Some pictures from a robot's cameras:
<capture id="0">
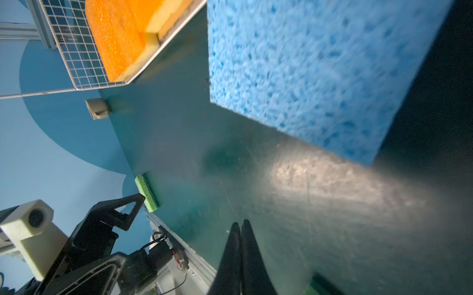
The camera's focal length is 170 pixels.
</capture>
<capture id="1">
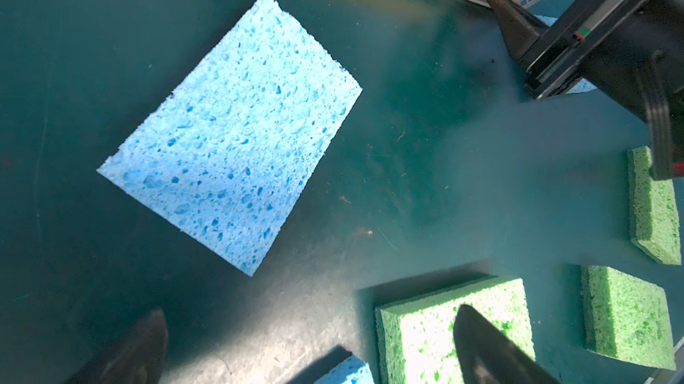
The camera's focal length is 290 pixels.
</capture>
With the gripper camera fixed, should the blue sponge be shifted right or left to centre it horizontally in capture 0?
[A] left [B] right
A
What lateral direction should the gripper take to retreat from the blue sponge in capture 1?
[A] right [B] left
A
